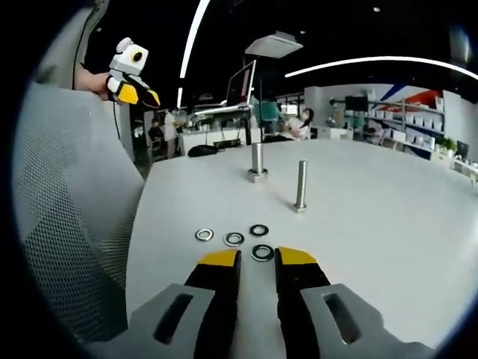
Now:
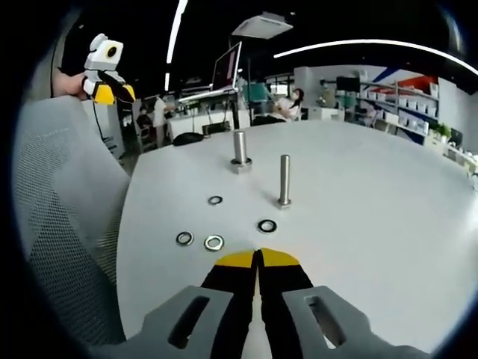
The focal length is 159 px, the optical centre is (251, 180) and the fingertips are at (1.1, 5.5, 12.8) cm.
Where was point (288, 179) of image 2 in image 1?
[305, 183]
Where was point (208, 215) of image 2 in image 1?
[226, 217]
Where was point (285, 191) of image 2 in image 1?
[302, 195]
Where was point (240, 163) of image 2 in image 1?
[257, 172]
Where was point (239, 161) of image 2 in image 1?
[256, 170]
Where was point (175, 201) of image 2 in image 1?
[193, 204]
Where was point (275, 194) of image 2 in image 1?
[291, 200]
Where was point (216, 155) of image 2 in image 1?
[231, 165]
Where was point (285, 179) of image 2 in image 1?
[302, 183]
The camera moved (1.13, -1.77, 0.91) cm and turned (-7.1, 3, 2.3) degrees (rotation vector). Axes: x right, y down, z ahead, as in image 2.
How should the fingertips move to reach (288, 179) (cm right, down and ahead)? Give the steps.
Same point in image 1: (305, 183)
Lens distortion: small
Corrected for the turn = (305, 183) rotated by (7.1, -3, -2.3) degrees = (296, 161)
Shift in y = 161 - 179 = -18 px
Pixels from centre = 161 - 180 = -19 px
Depth = (focal length * move down - pixels from centre * move ahead) / shift = (159 * (-1.77) - (-19) * 0.91) / (-18) = (-281.43 - (-17.29)) / (-18) = -264.14 / (-18) = 14.7 cm
Right of the camera = (x - centre x) * depth / focal length = (288 - 251) * 14.7 / 159 = 3.4 cm
Down from the camera = (y - centre y) * depth / focal length = (179 - 180) * 14.7 / 159 = -0.1 cm
Offset = (right, down, depth) - fingertips = (3.4, -0.1, 14.7) - (1.1, 5.5, 12.8) = (2.3, -5.6, 1.9) cm
Between the fingers? no
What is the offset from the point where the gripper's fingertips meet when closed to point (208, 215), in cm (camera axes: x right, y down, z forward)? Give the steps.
Same point in image 1: (226, 217)
Lens distortion: small
Corrected for the turn = (226, 217) rotated by (7.1, -3, -2.3) degrees = (219, 198)
Shift in y = 198 - 215 = -17 px
Pixels from centre = 198 - 180 = 18 px
Depth = (focal length * move down - pixels from centre * move ahead) / shift = (159 * (-1.77) - 18 * 0.91) / (-17) = (-281.43 - 16.38) / (-17) = -297.81 / (-17) = 17.5 cm
Right of the camera ~ -4.9 cm
Down from the camera ~ 4.1 cm
Offset = (right, down, depth) - fingertips = (-4.9, 4.1, 17.5) - (1.1, 5.5, 12.8) = (-6.0, -1.4, 4.7) cm
Between the fingers? no
